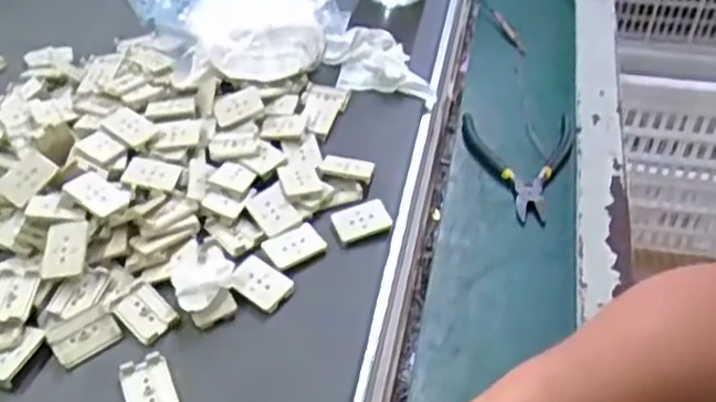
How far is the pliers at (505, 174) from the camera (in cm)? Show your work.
Opposite edges: (464, 113), (544, 223)
Real span across the line of sight ≈ 11.2 cm
Span in pixels = √((544 - 464)² + (223 - 113)²) = 136 px
Focal length ≈ 750 px
Depth = focal length × real span / span in pixels = 750 × 11.2 / 136 = 61.8 cm
